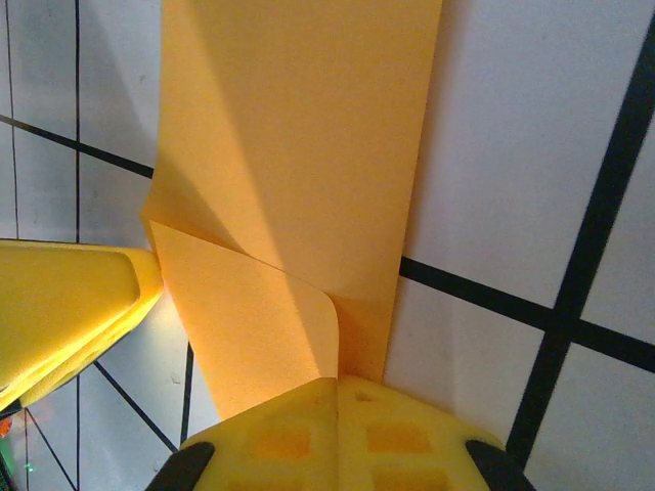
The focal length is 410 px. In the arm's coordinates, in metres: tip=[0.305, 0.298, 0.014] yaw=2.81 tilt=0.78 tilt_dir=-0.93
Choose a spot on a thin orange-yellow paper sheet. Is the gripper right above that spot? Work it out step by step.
Thin orange-yellow paper sheet: at (294, 97)
Spot straight below the gripper: (343, 395)
Gap right in the image ≈ -0.010 m
Gap up in the image ≈ 0.070 m
Image right, in the arm's axes = (cos(yaw), sin(yaw)) = (cos(2.81), sin(2.81)) = (-0.946, 0.326)
Image up, in the arm's axes = (-sin(yaw), cos(yaw)) = (-0.326, -0.946)
Move = gap right · image right + gap up · image up = -0.010 · (-0.946, 0.326) + 0.070 · (-0.326, -0.946) = (-0.013, -0.069) m
New position = tip + move = (0.305, 0.298) + (-0.013, -0.069) = (0.292, 0.229) m
Distance to move = √((-0.013)² + (-0.069)²) = 0.070 m
Lined up (within 0.02 m)? 0.070 ≥ 0.02, so no
